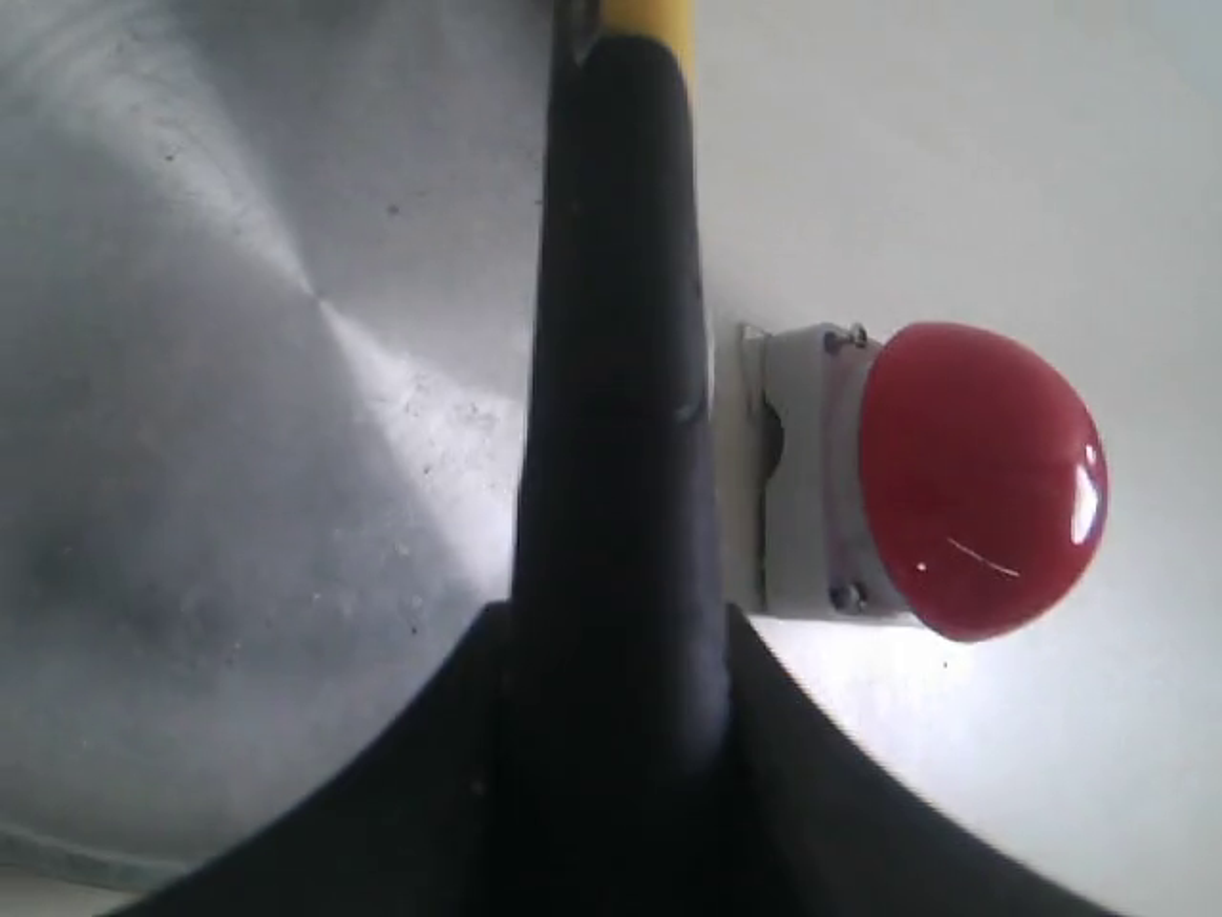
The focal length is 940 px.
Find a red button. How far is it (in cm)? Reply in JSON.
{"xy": [982, 449], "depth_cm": 23.9}
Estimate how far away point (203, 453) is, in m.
0.168
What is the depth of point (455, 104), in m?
0.209
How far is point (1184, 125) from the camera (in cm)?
62.5
